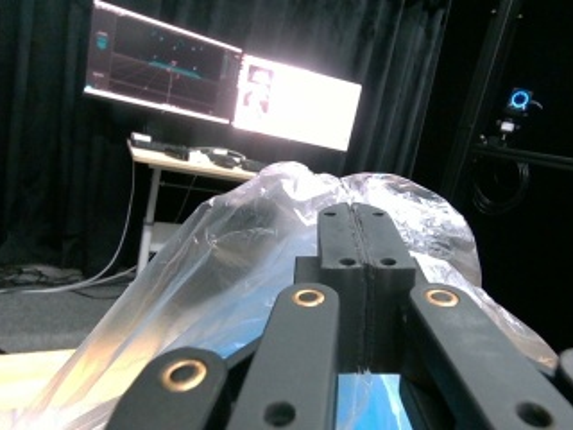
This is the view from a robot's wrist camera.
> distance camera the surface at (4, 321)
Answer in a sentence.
From where the picture was taken, the surface at (4, 321) is about 1.53m away.
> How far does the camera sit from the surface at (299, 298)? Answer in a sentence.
The distance between the lens and the surface at (299, 298) is 0.07m.
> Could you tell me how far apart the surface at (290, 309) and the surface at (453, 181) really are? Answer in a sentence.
The distance of the surface at (290, 309) from the surface at (453, 181) is about 1.66m.
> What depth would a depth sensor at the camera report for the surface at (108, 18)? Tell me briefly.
From the lens, the surface at (108, 18) is about 1.55m away.
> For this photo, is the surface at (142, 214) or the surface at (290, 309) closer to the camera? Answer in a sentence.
In the comparison between the surface at (142, 214) and the surface at (290, 309), the closer to the camera is the surface at (290, 309).
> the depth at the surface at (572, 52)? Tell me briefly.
From the lens, the surface at (572, 52) is about 1.28m away.
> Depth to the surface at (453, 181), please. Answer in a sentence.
The photo places the surface at (453, 181) at a depth of 1.57m.
